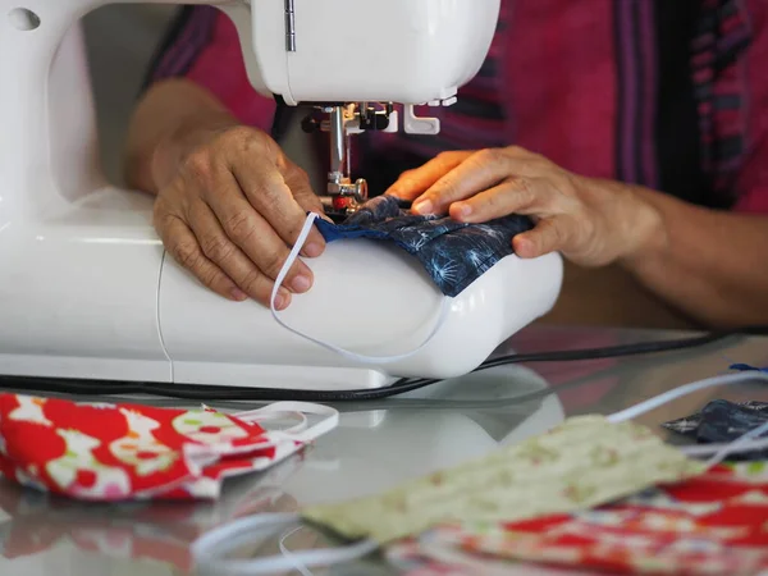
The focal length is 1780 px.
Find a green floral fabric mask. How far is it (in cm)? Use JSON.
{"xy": [516, 481], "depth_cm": 77.3}
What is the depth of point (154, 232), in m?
0.99
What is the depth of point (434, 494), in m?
0.76
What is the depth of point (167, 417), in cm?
85.9
